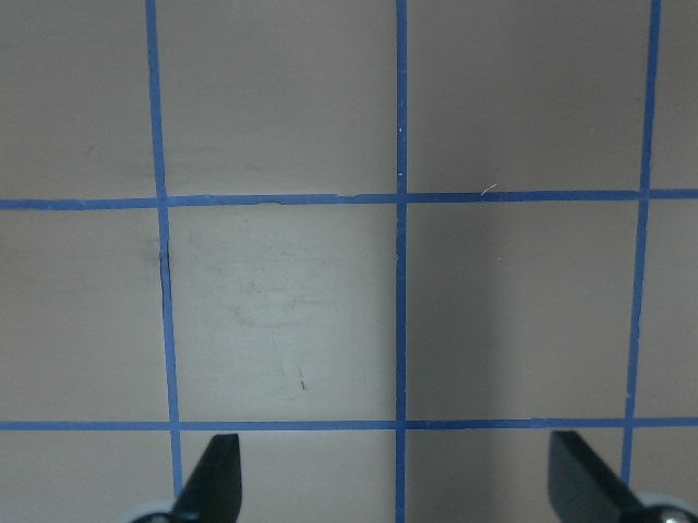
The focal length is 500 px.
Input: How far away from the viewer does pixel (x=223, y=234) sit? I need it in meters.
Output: 0.510 metres
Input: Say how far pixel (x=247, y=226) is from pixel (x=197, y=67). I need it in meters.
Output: 0.160 metres
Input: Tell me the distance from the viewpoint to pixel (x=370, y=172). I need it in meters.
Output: 0.500 metres
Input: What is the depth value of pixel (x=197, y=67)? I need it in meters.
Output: 0.489 metres
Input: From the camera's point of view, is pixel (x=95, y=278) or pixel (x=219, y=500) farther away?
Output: pixel (x=95, y=278)
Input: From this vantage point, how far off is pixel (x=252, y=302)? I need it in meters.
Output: 0.519 metres
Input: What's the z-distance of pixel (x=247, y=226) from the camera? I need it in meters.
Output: 0.508 metres
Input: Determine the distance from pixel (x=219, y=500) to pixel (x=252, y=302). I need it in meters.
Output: 0.401 metres
